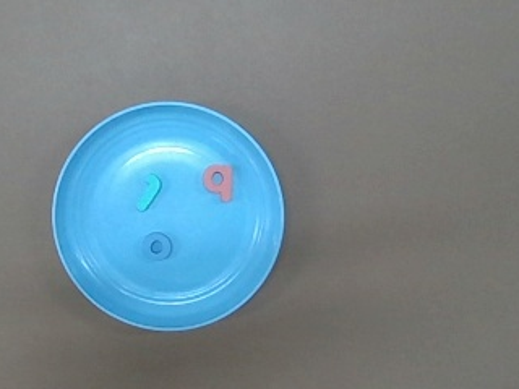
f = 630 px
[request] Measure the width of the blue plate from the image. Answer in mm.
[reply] 197 mm
